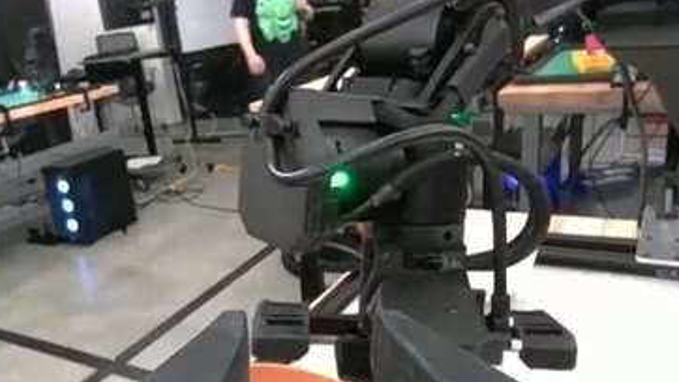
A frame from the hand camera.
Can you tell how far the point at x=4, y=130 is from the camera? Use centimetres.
About 280.3cm.

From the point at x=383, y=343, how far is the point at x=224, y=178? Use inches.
Around 156.0in, point to point.

